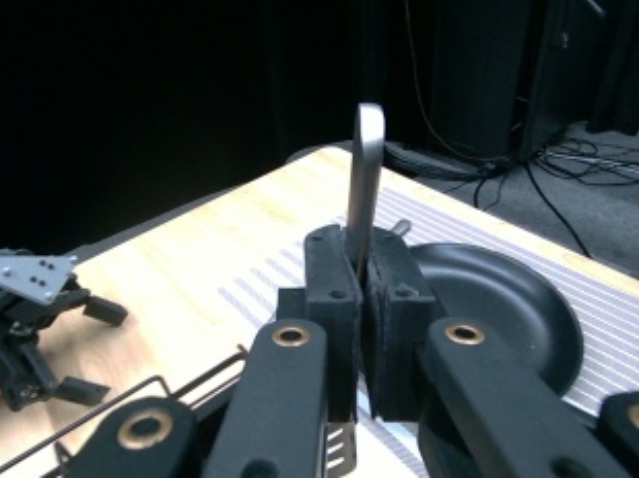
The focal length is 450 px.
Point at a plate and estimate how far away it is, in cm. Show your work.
Position in the image: (491, 289)
Edges: (427, 246), (581, 357)
Size in pixels = √((581 - 427)² + (357 - 246)²) = 190 px
Real size ≈ 17.5 cm
Distance from the camera = focal length · real size / size in pixels = 450 · 17.5 / 190 = 41.4 cm
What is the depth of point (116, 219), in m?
1.23
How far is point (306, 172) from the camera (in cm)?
69.0
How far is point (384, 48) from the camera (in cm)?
158.3
